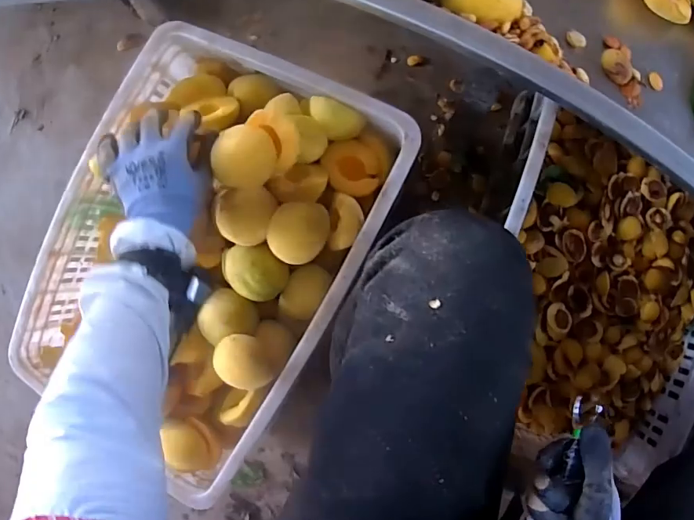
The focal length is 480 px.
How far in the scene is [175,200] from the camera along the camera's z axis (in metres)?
0.435

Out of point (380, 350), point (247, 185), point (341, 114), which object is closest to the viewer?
point (380, 350)

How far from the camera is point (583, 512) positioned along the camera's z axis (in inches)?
12.39

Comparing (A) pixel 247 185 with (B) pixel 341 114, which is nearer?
(A) pixel 247 185

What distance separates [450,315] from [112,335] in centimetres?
25.2

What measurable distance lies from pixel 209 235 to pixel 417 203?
1.183ft

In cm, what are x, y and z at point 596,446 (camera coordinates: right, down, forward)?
(20.4, 14.6, 32.8)

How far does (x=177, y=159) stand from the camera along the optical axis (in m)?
0.435

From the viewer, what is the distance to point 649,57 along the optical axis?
34.8cm

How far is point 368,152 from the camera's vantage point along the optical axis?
0.560m

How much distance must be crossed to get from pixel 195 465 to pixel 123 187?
344 millimetres

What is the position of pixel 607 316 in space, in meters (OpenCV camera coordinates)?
(0.345, 0.072, 0.564)

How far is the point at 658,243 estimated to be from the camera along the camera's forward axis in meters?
0.516

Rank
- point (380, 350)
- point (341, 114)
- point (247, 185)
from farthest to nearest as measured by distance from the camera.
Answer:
point (341, 114)
point (247, 185)
point (380, 350)

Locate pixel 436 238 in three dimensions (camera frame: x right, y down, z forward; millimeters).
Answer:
(66, -16, 350)

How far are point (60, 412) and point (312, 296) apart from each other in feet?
1.030

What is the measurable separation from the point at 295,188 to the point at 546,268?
1.066ft

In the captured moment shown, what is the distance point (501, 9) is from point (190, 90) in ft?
1.360

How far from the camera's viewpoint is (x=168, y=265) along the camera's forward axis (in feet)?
1.365

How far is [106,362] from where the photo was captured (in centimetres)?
32.0

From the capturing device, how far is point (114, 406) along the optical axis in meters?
0.302

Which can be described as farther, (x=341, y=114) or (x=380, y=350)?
(x=341, y=114)
